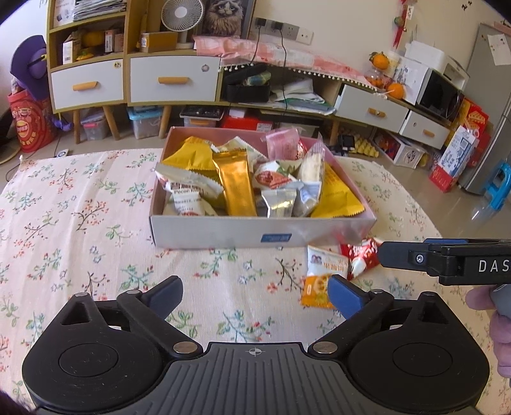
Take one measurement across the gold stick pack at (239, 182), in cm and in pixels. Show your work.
True size ≈ 3.2 cm
Edges: (222, 186), (251, 181)
Apparent size = √((251 - 222)² + (186 - 181)²) = 29 px
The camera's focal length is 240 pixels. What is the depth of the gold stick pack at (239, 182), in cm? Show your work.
Distance from the camera = focal length × true size / apparent size = 240 × 3.2 / 29 = 26.5 cm
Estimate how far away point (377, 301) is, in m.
0.08
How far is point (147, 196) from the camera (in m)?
0.29
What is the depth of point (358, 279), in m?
0.25
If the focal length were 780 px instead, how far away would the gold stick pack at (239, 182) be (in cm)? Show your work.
Distance from the camera = focal length × true size / apparent size = 780 × 3.2 / 29 = 86.1 cm
